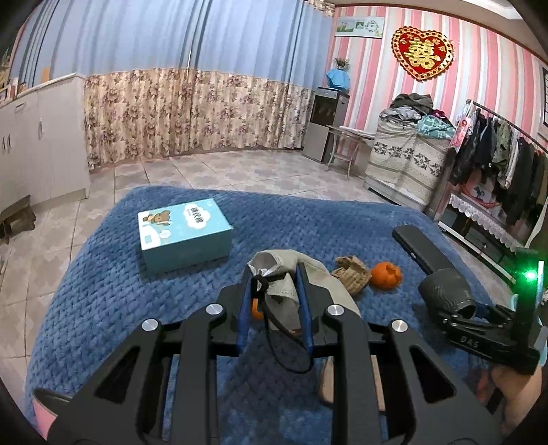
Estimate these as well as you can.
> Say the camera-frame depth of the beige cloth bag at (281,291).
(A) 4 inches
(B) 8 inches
(A) 4 inches
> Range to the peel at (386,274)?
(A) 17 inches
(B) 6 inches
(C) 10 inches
(C) 10 inches
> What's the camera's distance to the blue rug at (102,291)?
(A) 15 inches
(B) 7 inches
(B) 7 inches
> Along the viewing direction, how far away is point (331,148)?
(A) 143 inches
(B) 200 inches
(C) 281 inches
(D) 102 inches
(D) 102 inches
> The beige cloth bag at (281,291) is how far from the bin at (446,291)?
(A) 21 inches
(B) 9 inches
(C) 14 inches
(B) 9 inches
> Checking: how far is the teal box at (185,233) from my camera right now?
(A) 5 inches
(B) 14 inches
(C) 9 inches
(C) 9 inches
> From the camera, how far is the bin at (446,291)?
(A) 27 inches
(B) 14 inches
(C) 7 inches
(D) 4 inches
(C) 7 inches
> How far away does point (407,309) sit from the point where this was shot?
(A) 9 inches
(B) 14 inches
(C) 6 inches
(A) 9 inches
